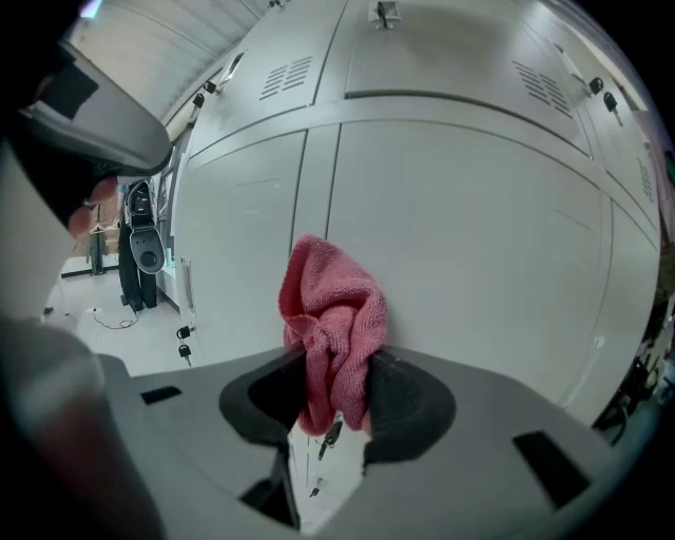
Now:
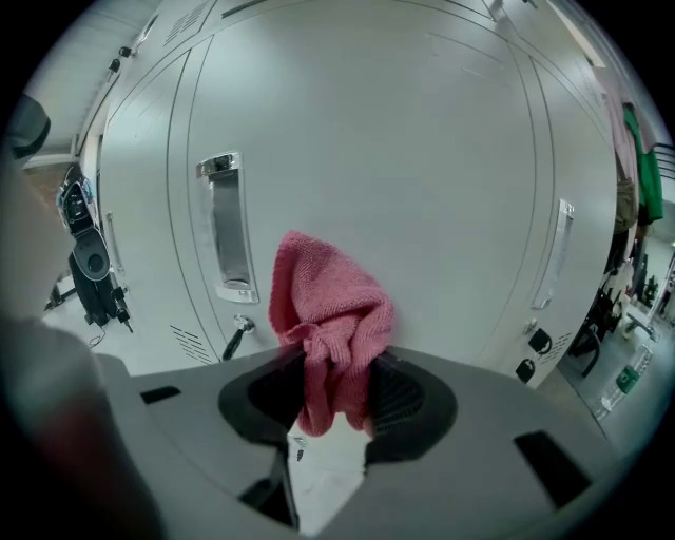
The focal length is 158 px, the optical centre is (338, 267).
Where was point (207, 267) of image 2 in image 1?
hidden
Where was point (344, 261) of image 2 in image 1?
moved
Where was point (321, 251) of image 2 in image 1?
moved
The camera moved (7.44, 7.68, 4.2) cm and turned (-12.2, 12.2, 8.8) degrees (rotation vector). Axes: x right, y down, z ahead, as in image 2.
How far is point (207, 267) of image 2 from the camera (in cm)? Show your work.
Match in image 1: hidden, so can't triangulate
Depth ≈ 10.7 cm
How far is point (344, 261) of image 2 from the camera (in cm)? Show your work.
Match in image 1: it moved, so can't triangulate
Depth ≈ 10.1 cm
